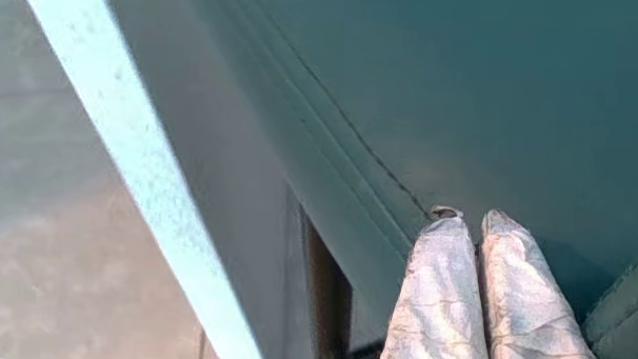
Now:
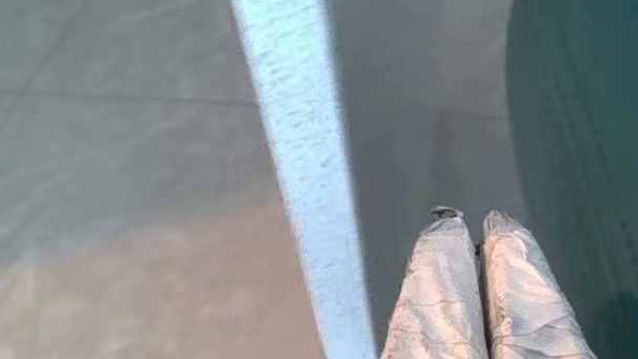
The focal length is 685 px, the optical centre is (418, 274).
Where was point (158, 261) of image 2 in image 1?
[23, 249]
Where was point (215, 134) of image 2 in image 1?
[65, 119]
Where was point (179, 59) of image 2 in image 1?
[18, 52]
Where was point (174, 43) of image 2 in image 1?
[10, 37]
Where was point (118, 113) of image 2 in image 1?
out of view
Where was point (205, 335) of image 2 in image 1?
[81, 310]
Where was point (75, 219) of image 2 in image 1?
out of view
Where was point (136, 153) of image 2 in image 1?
out of view
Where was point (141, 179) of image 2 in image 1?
out of view
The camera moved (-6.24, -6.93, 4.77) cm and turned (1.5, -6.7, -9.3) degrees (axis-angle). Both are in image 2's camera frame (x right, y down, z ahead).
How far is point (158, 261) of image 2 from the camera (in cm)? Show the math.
Same point in image 1: (23, 249)
Lens distortion: small
Without the rotation = (23, 249) rotated by (-1.5, 6.7, 9.3) degrees = (131, 214)
Parallax in y = 214 - 261 = -47 px
Pixels from centre = 214 - 274 = -60 px
Depth = (focal length × move down - pixels from centre × move ahead) / parallax = (685 × (-6.93) - (-60) × 4.77) / (-47) = (-4747.05 - (-286.2)) / (-47) = -4460.85 / (-47) = 94.9 cm
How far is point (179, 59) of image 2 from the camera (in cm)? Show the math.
Same point in image 1: (18, 52)
Lens distortion: too large to triangulate
Estimated depth ≈ 121.5 cm
